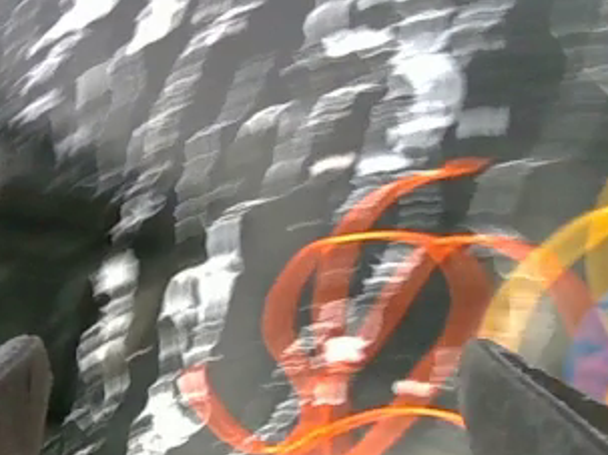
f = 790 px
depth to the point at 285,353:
30 cm
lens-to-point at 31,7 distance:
41 cm
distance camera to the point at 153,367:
34 cm
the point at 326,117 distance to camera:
31 cm
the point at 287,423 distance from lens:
30 cm
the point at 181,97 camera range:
35 cm
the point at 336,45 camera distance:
31 cm
